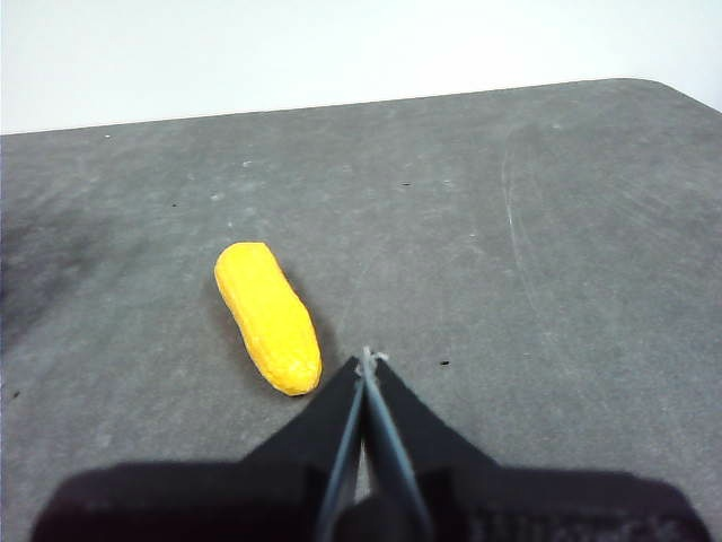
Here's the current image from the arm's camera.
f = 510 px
fingertips to the corn along approach axis: 0.139 metres.
the corn sideways correction: 0.056 metres left.
